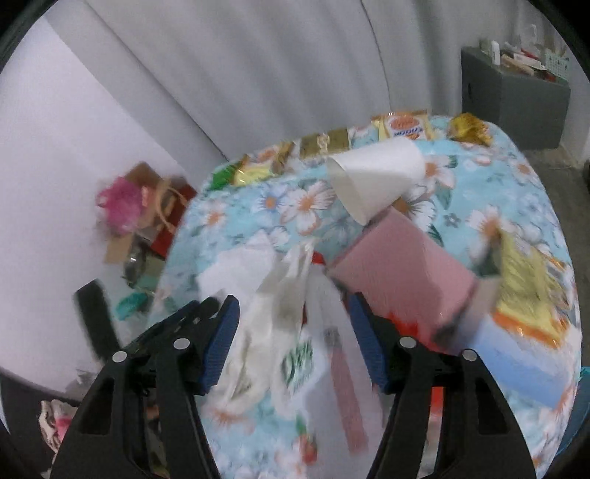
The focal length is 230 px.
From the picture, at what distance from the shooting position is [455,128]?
0.735ft

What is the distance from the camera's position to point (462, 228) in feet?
0.575

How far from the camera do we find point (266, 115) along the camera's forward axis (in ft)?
2.903

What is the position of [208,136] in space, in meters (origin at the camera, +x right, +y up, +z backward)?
(-0.395, 0.519, -0.942)

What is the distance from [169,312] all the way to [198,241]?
11.9 cm

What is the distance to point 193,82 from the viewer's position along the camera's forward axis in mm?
701

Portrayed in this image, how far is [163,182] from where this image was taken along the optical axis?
830 mm

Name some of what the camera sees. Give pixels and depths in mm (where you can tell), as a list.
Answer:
- cup [376,177]: 188 mm
- grey cabinet [513,100]
- pink box [402,273]

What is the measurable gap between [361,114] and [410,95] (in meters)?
0.249

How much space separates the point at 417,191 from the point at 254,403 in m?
0.277

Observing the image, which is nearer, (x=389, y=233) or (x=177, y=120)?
(x=389, y=233)

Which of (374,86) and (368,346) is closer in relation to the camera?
(368,346)

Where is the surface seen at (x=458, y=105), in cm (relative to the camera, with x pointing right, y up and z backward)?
(83.4, 69.5, -73.3)

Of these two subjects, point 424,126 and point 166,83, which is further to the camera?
point 166,83

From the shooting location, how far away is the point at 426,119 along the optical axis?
0.826 ft

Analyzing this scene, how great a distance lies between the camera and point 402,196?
22.0 cm

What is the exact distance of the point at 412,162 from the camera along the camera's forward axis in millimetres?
195

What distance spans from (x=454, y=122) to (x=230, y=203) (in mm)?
368
